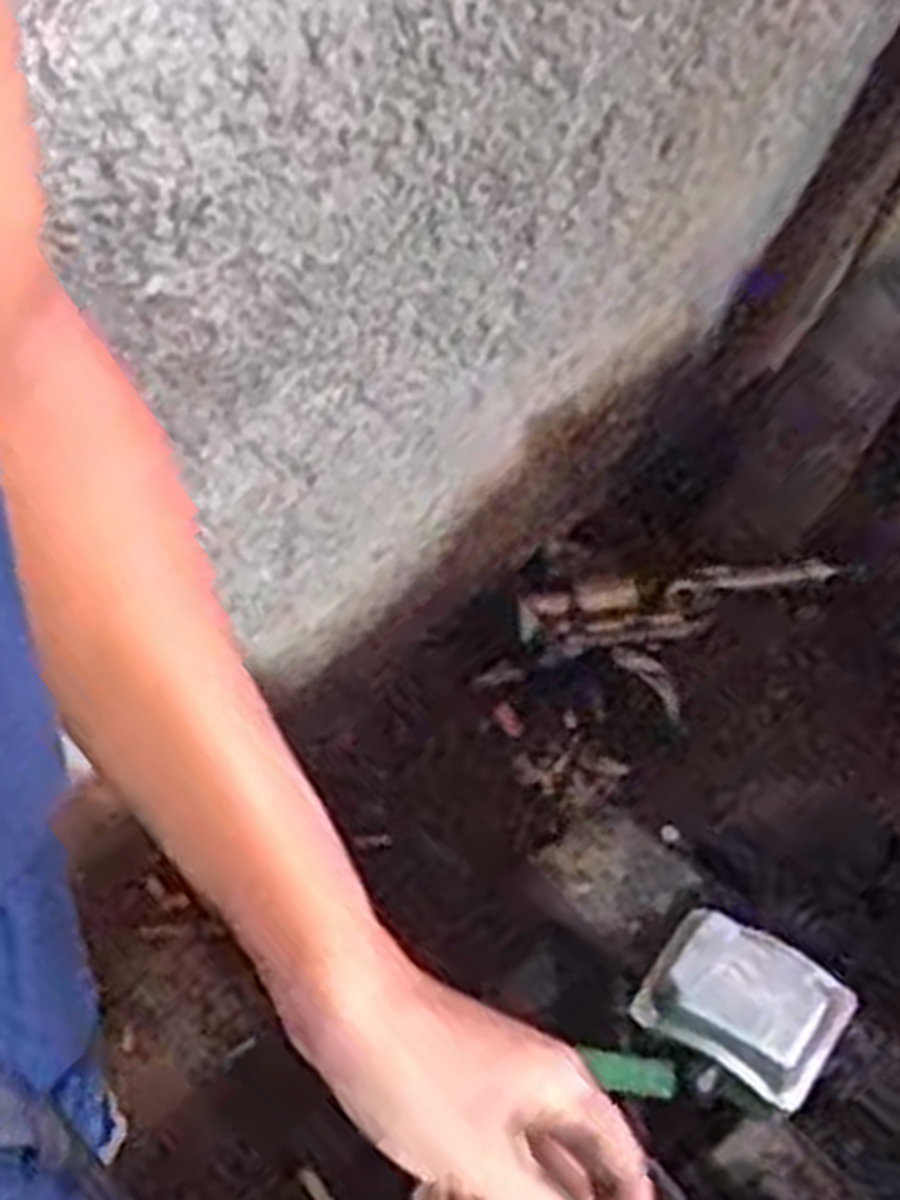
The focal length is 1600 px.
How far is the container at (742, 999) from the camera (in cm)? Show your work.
Opposite edges: (659, 952), (830, 1056)
Physical size ≈ 9.7 cm
Size in the image = √((830 − 659)² + (1056 − 952)²) = 200 px
Distance from the camera = focal length × physical size / size in the image = 1600 × 9.7 / 200 = 77.6 cm
